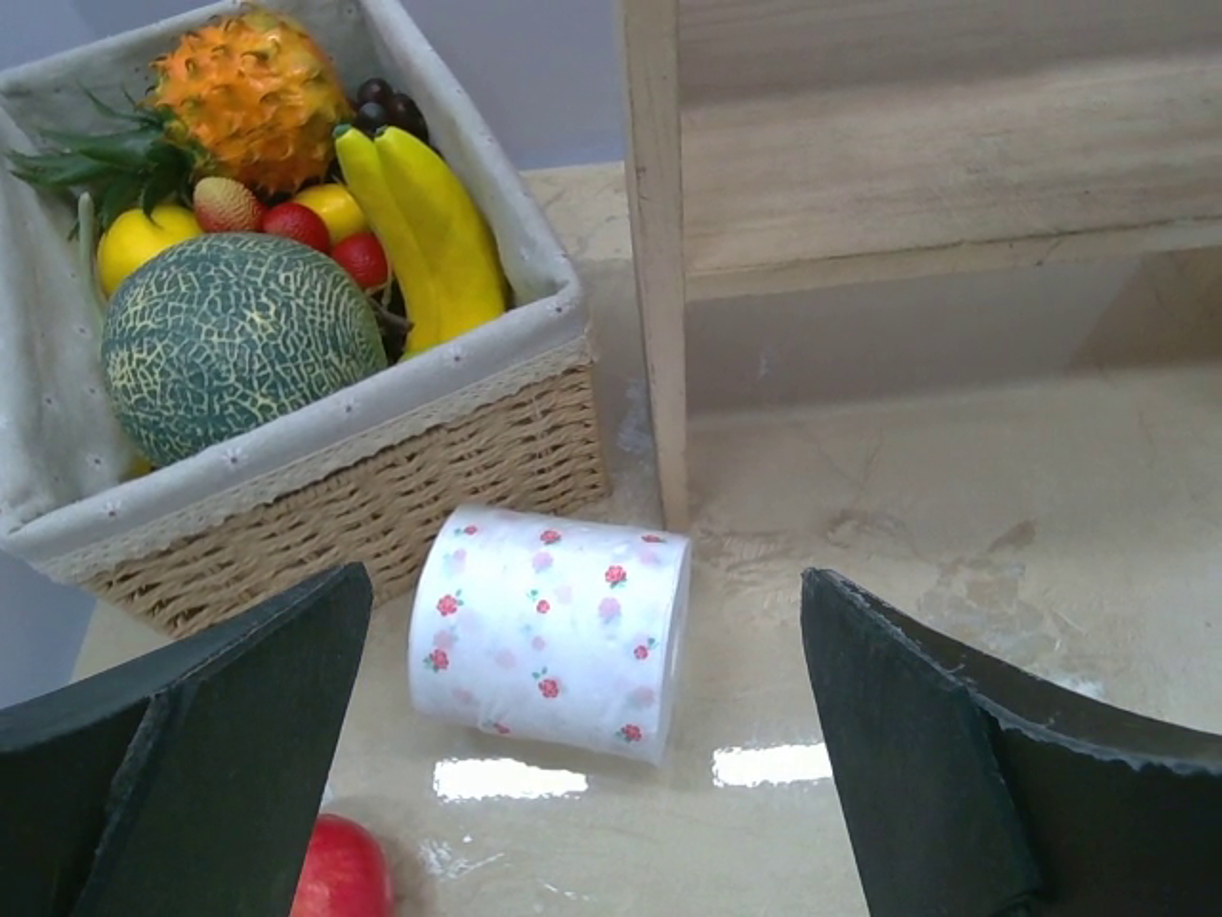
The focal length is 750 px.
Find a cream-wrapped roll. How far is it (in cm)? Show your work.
Pixel: (545, 639)
Endpoints: (529, 738), (565, 520)
Apparent span = sqrt((565 - 529)^2 + (738 - 520)^2) = 221 px
Physical span ≈ 10.1 cm
Distance = focal length * physical span / apparent span = 750 * 10.1 / 221 = 34.3 cm
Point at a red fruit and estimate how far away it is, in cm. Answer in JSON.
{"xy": [291, 220], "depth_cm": 43.9}
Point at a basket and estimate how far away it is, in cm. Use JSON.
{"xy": [485, 419], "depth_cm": 35.8}
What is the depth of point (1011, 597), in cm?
41.4
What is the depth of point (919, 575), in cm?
42.5
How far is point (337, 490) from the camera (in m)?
0.34
